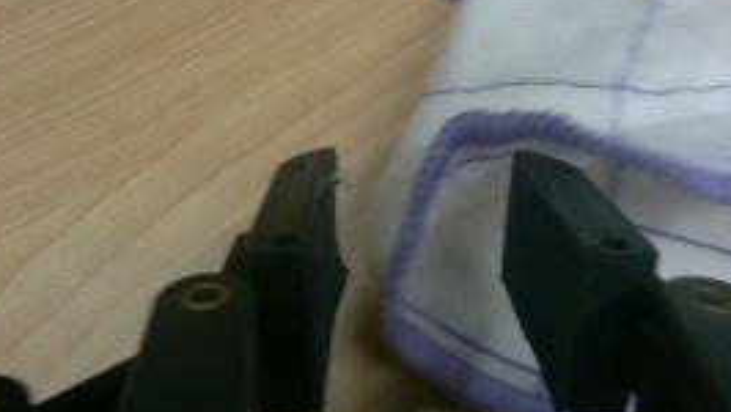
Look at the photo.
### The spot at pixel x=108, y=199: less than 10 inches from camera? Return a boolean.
True

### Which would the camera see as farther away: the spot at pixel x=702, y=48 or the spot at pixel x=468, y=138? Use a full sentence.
Measured from the camera, the farther of the spot at pixel x=702, y=48 and the spot at pixel x=468, y=138 is the spot at pixel x=702, y=48.

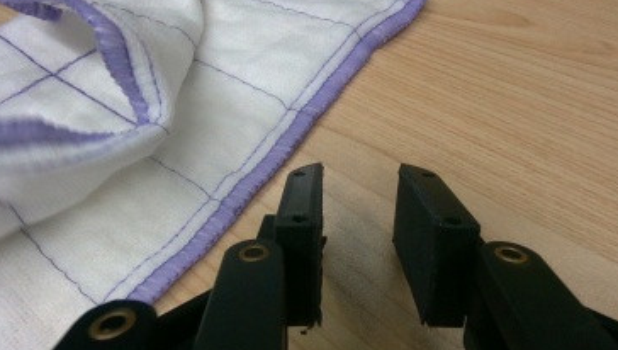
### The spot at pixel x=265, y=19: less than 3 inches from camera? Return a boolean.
False

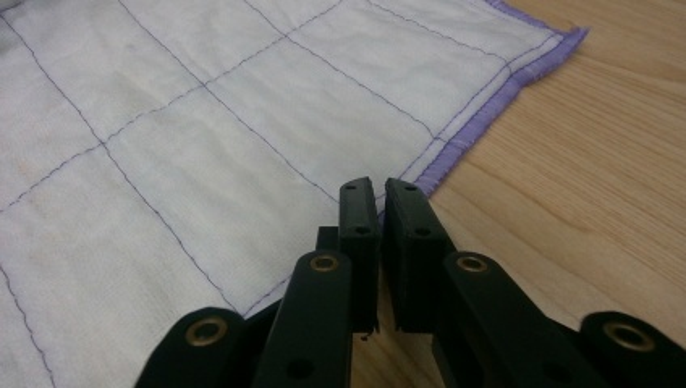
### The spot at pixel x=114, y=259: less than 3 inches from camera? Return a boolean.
False

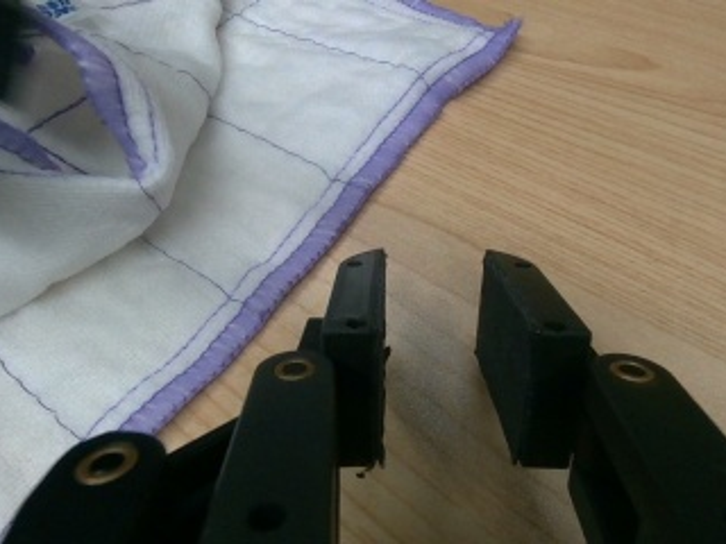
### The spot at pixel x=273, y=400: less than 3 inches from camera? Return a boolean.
True

